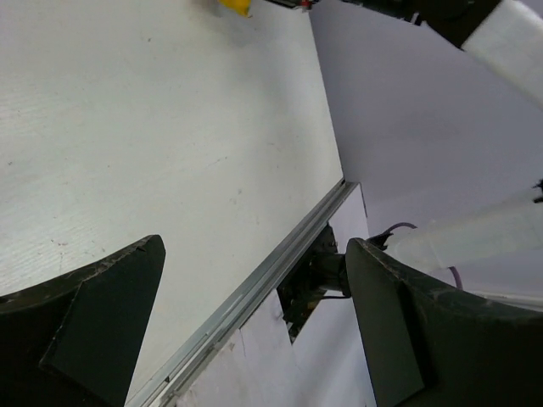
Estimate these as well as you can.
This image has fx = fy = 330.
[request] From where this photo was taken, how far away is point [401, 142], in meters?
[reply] 0.682 m.
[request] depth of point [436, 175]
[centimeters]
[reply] 67.7 cm from the camera.
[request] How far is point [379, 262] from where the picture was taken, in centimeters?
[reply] 10.9 cm.
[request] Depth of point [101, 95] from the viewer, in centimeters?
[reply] 28.2 cm or so.
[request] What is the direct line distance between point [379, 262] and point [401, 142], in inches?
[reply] Around 25.2 in, point to point.
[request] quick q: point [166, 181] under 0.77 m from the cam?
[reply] yes
